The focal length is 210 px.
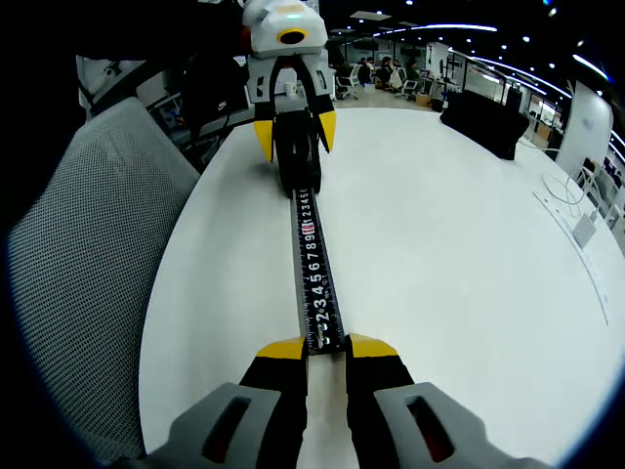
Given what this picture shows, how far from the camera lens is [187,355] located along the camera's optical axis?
11.6 cm

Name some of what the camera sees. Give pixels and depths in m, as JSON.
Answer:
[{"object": "black tape measure case", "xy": [295, 147], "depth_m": 0.189}, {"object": "numbered blade", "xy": [317, 275], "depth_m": 0.149}]

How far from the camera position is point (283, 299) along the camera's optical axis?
0.15m

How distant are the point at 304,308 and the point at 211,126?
1.08m

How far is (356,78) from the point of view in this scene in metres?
3.05

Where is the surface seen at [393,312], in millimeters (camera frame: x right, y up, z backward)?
(51, -51, -135)

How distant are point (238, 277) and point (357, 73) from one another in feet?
15.47

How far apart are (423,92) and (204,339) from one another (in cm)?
501.8

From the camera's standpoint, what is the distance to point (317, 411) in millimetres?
93

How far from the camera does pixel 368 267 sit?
161mm

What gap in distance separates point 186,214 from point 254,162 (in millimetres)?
135

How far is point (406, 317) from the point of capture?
0.13m

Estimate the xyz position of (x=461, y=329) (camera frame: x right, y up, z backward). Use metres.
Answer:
(0.103, -0.066, -0.117)

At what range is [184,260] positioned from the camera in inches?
7.04

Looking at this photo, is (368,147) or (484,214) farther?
(368,147)

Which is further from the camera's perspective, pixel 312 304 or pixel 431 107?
pixel 431 107

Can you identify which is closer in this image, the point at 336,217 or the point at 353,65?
the point at 336,217

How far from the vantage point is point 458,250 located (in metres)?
0.16
